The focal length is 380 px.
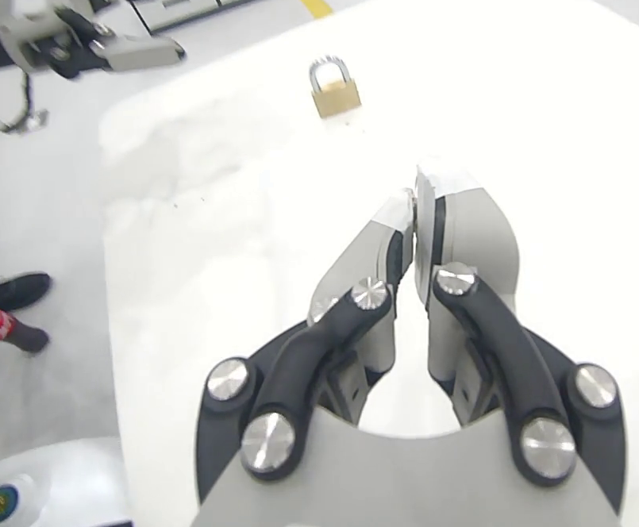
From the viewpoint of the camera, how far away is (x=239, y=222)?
0.343 metres

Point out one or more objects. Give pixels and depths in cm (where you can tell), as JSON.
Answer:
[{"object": "brass padlock", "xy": [333, 90], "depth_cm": 34.9}, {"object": "thin flat key", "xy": [415, 209]}]

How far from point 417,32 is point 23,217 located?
1.735m

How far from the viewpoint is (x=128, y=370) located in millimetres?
311

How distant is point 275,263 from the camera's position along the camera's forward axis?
1.026ft

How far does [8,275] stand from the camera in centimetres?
148.3

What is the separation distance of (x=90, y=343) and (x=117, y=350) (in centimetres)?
109.0

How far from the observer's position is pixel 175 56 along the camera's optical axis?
0.279 metres

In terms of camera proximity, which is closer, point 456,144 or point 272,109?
point 456,144

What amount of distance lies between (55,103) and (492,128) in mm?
2315

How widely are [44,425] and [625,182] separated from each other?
1.446 meters

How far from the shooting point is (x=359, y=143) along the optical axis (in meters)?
0.344

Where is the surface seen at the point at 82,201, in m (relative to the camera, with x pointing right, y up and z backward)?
(-0.895, 0.238, -1.561)

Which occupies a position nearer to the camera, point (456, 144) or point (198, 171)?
point (456, 144)

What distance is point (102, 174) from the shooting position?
16.68 inches

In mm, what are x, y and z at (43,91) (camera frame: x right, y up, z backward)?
(-1461, 891, -2039)

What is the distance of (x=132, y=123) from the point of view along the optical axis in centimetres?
45.6

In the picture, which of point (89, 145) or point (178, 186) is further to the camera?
point (89, 145)
